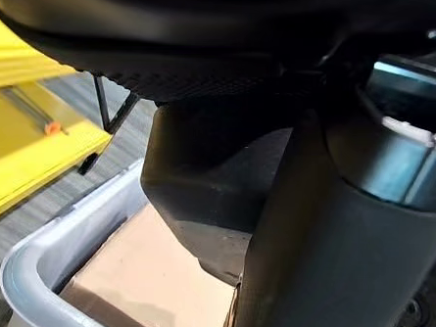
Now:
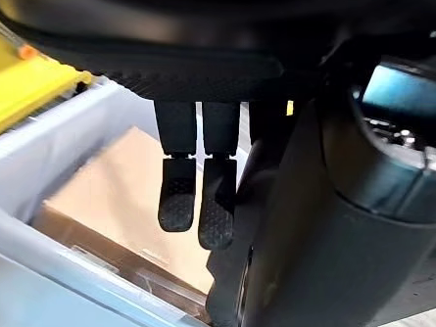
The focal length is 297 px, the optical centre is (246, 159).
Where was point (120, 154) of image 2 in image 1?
[137, 229]
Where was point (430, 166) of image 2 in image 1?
on the gripper
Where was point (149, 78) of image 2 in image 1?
on the gripper
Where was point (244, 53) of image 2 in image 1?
on the gripper
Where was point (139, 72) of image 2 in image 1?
on the gripper
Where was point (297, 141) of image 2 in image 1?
on the gripper
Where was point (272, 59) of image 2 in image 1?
on the gripper
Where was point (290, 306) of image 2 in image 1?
on the gripper
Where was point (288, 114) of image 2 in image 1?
hidden
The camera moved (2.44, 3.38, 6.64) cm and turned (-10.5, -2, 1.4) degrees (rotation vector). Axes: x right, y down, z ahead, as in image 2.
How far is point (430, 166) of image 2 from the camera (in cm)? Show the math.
Same point in image 1: it moves with the camera, so can't triangulate
Estimated depth ≈ 4.6 cm
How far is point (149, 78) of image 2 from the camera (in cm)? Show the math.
Same point in image 1: it moves with the camera, so can't triangulate
Estimated depth ≈ 7.3 cm
